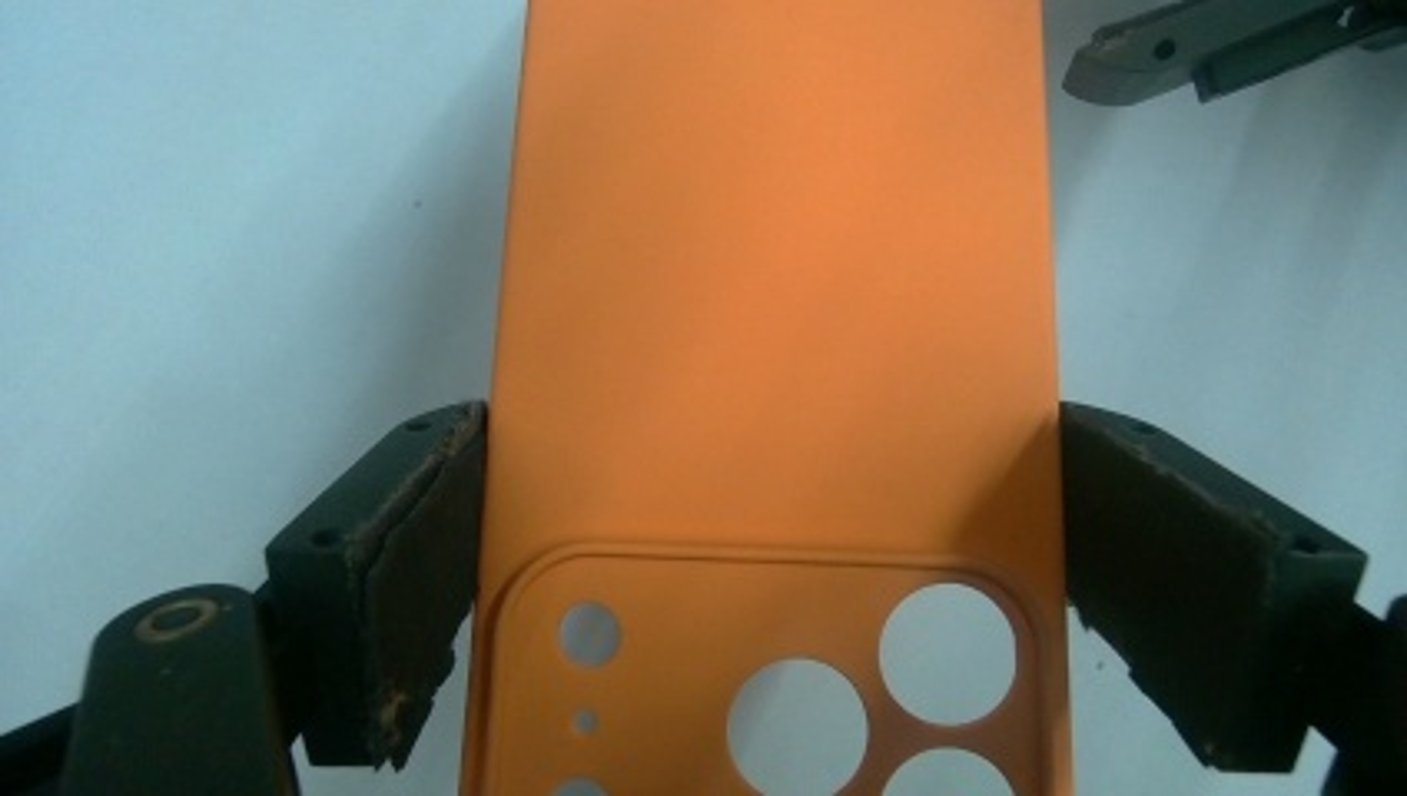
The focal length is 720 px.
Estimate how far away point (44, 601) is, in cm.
14.1
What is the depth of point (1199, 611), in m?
0.07
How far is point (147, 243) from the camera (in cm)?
15.8
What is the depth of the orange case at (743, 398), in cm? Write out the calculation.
True size ≈ 6.5 cm
Edge pixels: (492, 398), (1056, 398)
Size in pixels = 1056 - 492 = 564 px
Depth = focal length × true size / size in pixels = 720 × 6.5 / 564 = 8.3 cm
